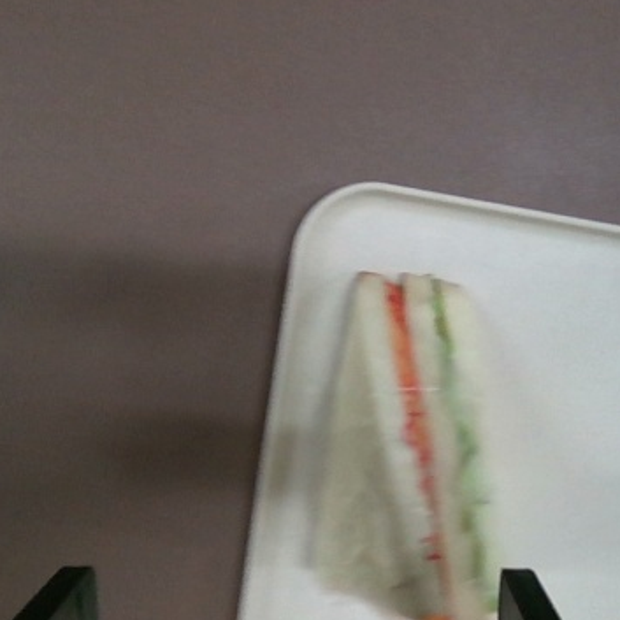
Q: What's the remaining forward stroke to the sandwich near 417,454? No need to be exact. Write numbers in words.
A: eight centimetres
Q: How far is the sandwich near 417,454 laterally from where the fingertips are? No need to be exact. Write numbers in words.
A: right: four centimetres
